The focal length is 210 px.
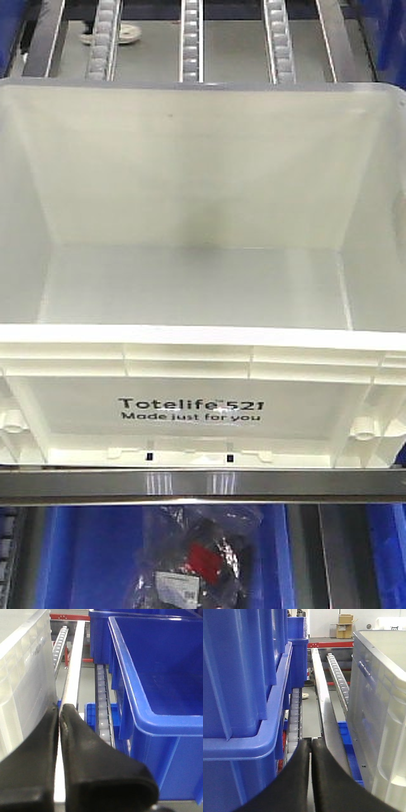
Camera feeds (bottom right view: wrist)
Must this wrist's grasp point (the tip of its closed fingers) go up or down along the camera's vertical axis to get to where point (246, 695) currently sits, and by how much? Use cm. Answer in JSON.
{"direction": "up", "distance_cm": 3.9}

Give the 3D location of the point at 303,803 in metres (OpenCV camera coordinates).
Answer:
(0.000, 0.028, 0.063)

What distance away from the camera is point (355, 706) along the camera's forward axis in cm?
44.9

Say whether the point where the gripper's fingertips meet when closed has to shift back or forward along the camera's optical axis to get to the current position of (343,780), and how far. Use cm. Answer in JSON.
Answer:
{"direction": "back", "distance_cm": 4.4}

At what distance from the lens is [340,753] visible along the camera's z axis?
16.21 inches

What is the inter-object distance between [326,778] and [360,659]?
33.6 cm

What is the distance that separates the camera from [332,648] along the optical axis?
108.4 cm

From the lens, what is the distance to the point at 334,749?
422 mm

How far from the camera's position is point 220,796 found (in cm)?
24.3

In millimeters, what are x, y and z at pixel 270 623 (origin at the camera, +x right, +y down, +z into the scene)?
(-45, -115, 273)

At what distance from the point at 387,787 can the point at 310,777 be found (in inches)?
4.67

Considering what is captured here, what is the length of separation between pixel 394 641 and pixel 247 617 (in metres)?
0.358

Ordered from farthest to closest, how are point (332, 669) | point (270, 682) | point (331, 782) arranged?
point (332, 669) > point (270, 682) > point (331, 782)

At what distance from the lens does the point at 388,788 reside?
0.264 m

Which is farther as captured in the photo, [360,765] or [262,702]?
[360,765]

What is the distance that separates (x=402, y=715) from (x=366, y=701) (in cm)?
13.7

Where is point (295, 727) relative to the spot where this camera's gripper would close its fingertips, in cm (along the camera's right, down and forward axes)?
(-2.6, 1.6, 39.7)

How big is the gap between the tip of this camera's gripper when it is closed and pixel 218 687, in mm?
112

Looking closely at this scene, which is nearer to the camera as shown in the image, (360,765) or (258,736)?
(258,736)

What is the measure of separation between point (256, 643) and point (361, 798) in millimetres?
173

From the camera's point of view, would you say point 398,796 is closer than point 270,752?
No

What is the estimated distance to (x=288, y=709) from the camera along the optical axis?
1.835ft

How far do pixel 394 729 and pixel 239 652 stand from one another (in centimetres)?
18.5

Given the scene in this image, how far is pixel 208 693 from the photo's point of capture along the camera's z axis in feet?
0.619

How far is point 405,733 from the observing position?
22.5cm

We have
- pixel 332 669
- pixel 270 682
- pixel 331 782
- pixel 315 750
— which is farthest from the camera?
pixel 332 669

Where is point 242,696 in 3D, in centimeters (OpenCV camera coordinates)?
(-5.8, -1.3, 19.6)
